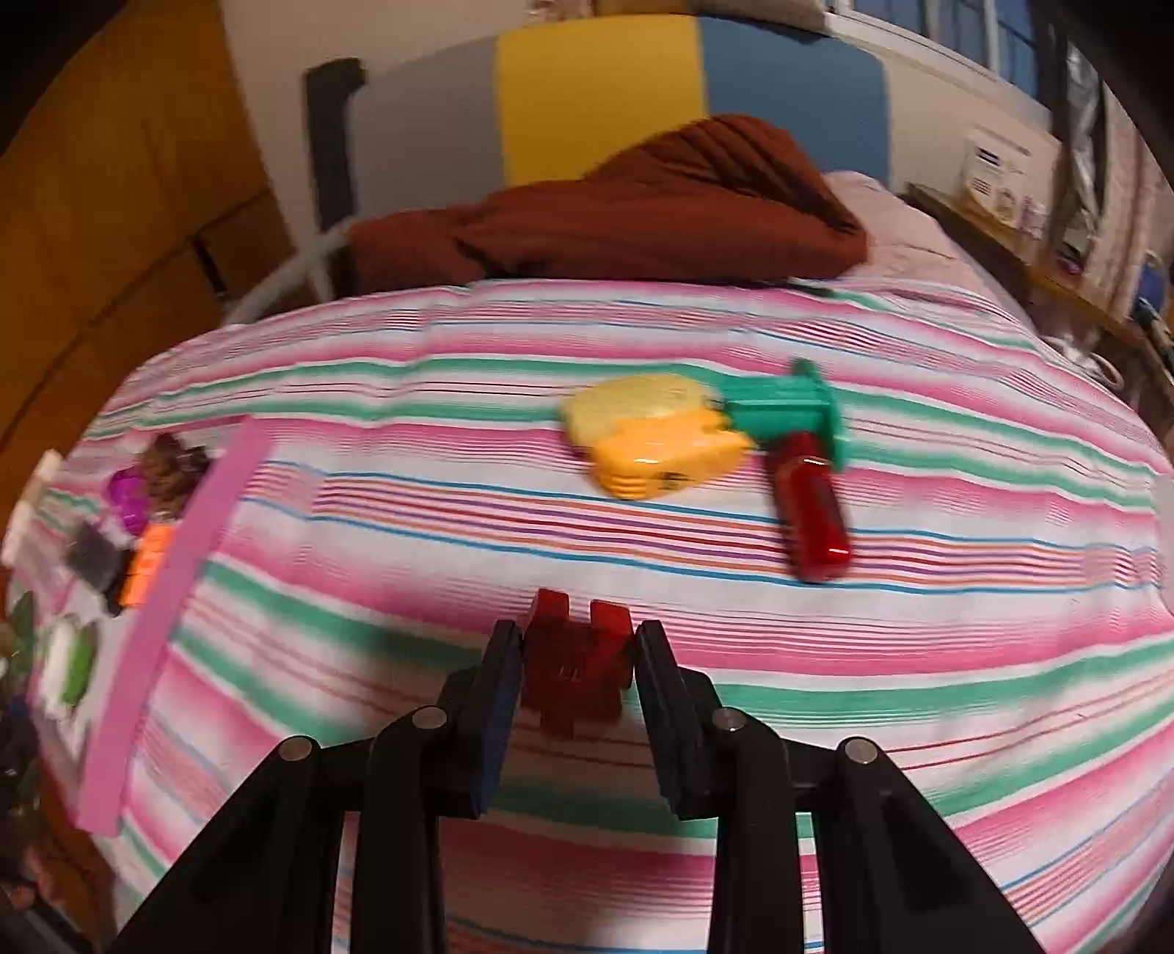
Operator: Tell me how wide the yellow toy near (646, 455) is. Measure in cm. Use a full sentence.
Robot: The width of the yellow toy near (646, 455) is 3.3 cm.
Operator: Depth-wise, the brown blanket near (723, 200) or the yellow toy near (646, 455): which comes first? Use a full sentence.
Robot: Of the brown blanket near (723, 200) and the yellow toy near (646, 455), the camera is closer to the yellow toy.
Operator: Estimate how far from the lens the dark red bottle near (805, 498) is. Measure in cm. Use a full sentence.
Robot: The dark red bottle near (805, 498) appears at a camera distance of 17.3 cm.
